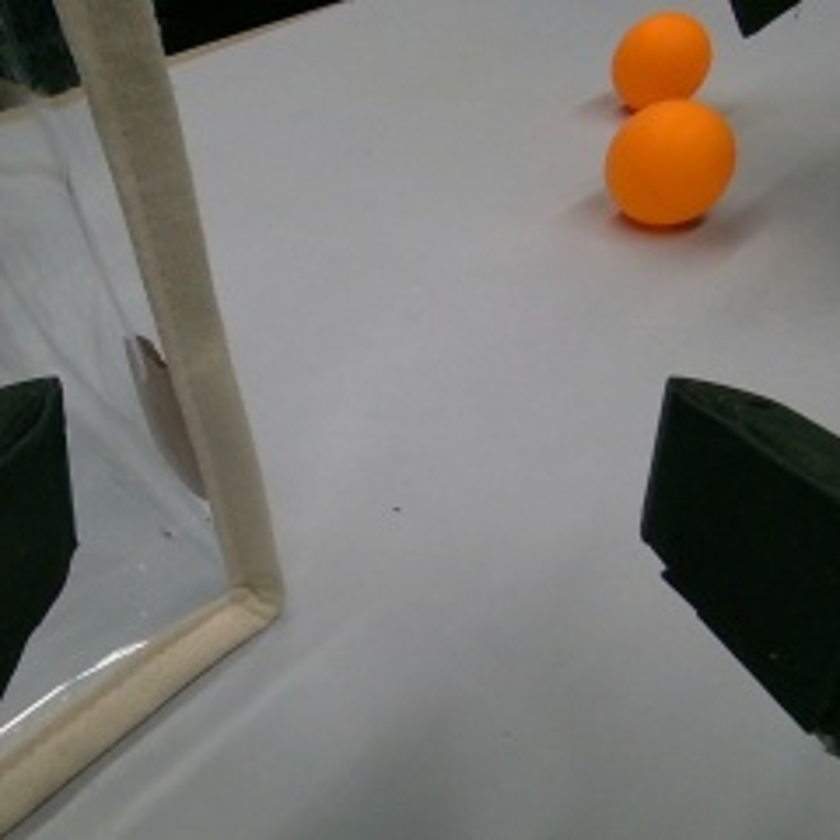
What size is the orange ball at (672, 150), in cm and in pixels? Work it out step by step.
Real size: about 3.8 cm
Edges: (672, 103), (672, 222)
Apparent size = 222 - 103 = 119 px
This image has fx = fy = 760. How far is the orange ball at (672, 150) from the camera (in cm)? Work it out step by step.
Depth = focal length * real size / apparent size = 760 * 3.8 / 119 = 24.3 cm
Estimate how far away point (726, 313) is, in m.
0.227
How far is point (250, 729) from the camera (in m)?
0.140
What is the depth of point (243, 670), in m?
0.150
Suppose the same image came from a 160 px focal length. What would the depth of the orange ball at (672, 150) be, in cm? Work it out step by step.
Depth = focal length * real size / apparent size = 160 * 3.8 / 119 = 5.1 cm
